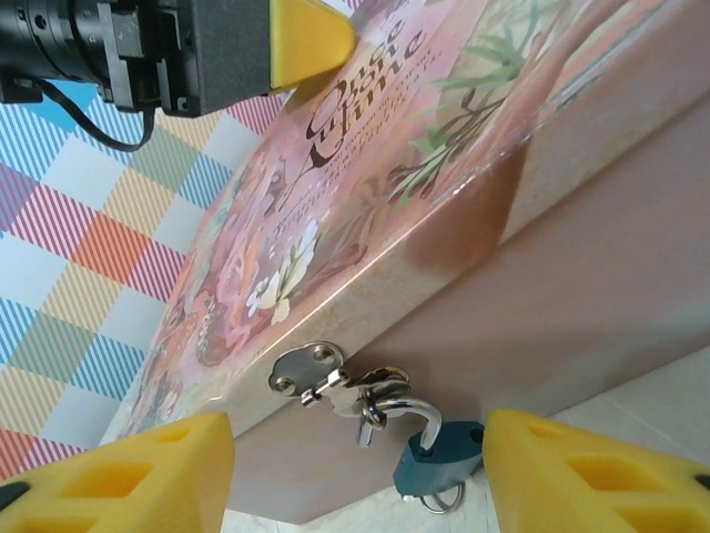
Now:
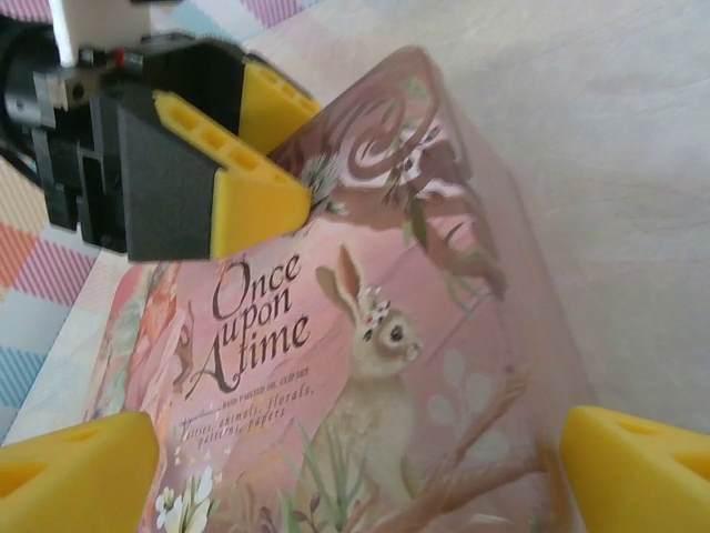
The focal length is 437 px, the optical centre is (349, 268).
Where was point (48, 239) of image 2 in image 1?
[158, 241]
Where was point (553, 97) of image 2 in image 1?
out of view
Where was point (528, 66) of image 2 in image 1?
out of view
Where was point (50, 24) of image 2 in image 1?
out of view
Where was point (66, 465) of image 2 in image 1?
on the gripper
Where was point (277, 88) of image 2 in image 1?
out of view
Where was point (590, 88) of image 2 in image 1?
out of view
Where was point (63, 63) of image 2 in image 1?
out of view
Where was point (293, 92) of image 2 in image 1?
out of view
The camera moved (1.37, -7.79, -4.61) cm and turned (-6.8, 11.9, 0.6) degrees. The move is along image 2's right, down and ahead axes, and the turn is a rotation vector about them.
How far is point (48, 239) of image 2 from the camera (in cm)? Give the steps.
In image 1: (158, 241)
Lens distortion: small
Corrected for the turn = (158, 241) rotated by (6.8, -11.9, -0.6) degrees = (32, 184)
Parallax in y = 184 - 239 = -55 px
Pixels from centre = 184 - 268 = -84 px
Depth = (focal length * move down - pixels from centre * move ahead) / parallax = (437 * (-7.79) - (-84) * (-4.61)) / (-55) = (-3404.23 - 387.24) / (-55) = -3791.47 / (-55) = 68.9 cm
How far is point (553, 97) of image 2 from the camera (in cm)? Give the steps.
In image 1: out of view, so can't triangulate
Depth by eye ≈ 22.0 cm
